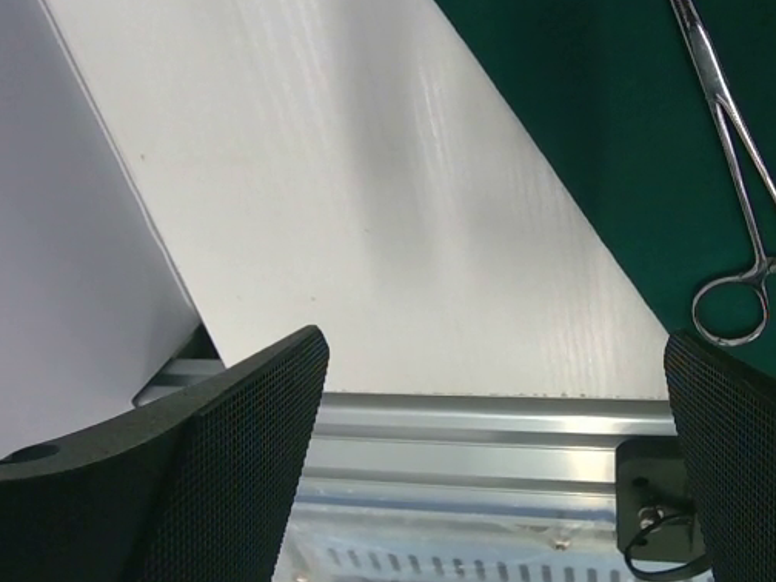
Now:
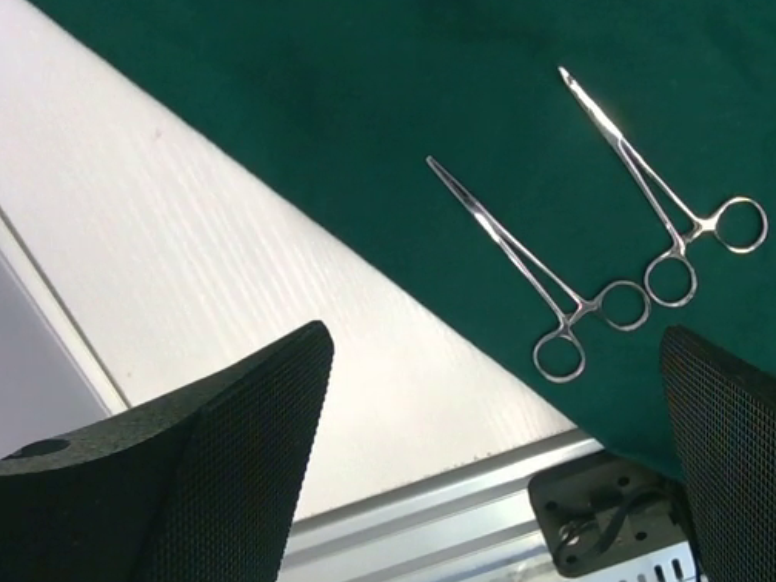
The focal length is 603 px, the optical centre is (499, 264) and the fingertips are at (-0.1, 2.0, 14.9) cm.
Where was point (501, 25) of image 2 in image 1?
out of view
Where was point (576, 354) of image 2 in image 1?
[756, 315]
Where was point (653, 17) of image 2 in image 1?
out of view
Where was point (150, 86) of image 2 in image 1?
out of view
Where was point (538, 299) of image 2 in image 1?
[736, 222]
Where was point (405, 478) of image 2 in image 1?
[467, 388]
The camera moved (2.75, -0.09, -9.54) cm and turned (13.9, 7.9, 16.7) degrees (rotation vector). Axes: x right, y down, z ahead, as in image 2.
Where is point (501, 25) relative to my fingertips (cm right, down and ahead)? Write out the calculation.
In image 1: out of view, so can't triangulate
Estimated depth ≈ 23.8 cm
Right of the camera = (x - centre x) × depth / focal length = (501 - 499) × 23.8 / 603 = 0.1 cm
Down from the camera = (y - centre y) × depth / focal length = (25 - 264) × 23.8 / 603 = -9.4 cm
Offset = (right, down, depth) - fingertips = (0.1, -9.4, 23.8) - (-0.1, 2.0, 14.9) = (0.2, -11.4, 8.9) cm
Between the fingers? no
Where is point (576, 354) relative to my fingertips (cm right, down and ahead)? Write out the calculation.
In image 1: (756, 315)
Lens distortion: small
Without the rotation = (756, 315) rotated by (-13.9, -7.9, -16.7) degrees = (695, 395)
Parallax in x = 695 - 576 = 119 px
Pixels from centre = 695 - 499 = 196 px
Depth = (focal length × move right - pixels from centre × move ahead) / parallax = (603 × 2.75 - 196 × (-9.54)) / 119 = (1658.25 - (-1869.84)) / 119 = 3528.09 / 119 = 29.6 cm
Right of the camera = (x - centre x) × depth / focal length = (576 - 499) × 29.6 / 603 = 3.8 cm
Down from the camera = (y - centre y) × depth / focal length = (354 - 264) × 29.6 / 603 = 4.4 cm
Offset = (right, down, depth) - fingertips = (3.8, 4.4, 29.6) - (-0.1, 2.0, 14.9) = (3.9, 2.4, 14.7) cm
Between the fingers? no
